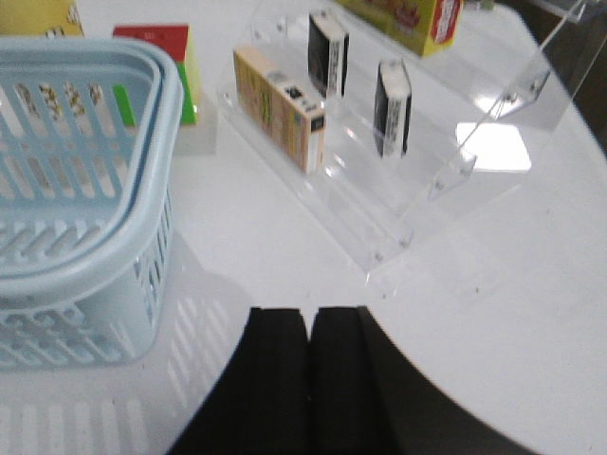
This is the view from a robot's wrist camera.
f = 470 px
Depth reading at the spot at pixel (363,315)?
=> About 11.0 cm.
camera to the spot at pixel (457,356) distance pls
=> About 40.1 cm.
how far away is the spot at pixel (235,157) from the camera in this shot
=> About 54.6 cm.
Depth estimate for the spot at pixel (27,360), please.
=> About 34.6 cm.
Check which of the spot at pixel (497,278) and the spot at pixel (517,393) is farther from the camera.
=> The spot at pixel (497,278).
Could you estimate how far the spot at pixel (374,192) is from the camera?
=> About 51.7 cm.
